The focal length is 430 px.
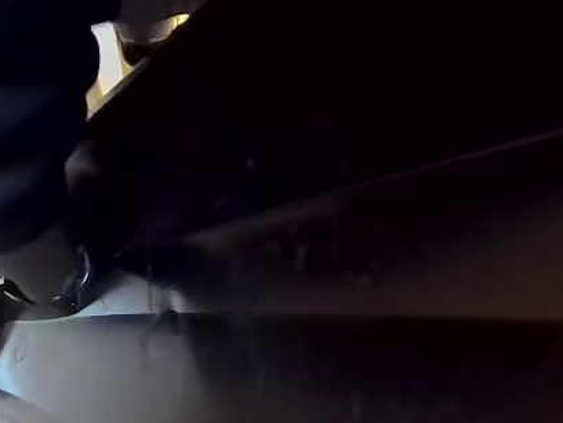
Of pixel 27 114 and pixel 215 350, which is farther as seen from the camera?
pixel 215 350

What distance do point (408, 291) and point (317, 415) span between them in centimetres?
2.2

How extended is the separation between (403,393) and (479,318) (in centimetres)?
1.3

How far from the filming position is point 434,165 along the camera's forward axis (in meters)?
0.07

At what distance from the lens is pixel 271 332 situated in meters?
0.08

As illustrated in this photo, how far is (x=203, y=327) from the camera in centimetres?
8.6

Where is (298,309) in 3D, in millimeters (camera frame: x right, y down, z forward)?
(3, 17, 75)

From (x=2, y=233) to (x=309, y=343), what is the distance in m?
0.06

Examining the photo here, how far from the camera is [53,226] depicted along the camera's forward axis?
0.09m

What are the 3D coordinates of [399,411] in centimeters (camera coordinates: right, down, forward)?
(1.4, 2.5, 5.8)

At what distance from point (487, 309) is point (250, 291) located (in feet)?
0.13

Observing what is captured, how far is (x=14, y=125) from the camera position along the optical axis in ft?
0.19

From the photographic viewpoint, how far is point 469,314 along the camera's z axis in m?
0.06

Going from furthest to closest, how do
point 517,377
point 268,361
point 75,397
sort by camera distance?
1. point 75,397
2. point 268,361
3. point 517,377

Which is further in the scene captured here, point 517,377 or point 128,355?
point 128,355

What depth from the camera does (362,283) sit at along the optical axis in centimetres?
7.0

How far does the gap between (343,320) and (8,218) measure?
0.06 metres

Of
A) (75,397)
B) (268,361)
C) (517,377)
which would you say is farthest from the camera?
(75,397)

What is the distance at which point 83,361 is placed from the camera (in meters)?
0.11

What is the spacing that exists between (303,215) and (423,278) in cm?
2.7

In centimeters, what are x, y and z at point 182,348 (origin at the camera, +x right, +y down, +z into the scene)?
(-2.0, 2.9, 8.7)

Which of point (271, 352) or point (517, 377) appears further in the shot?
point (271, 352)

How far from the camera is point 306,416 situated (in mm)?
65
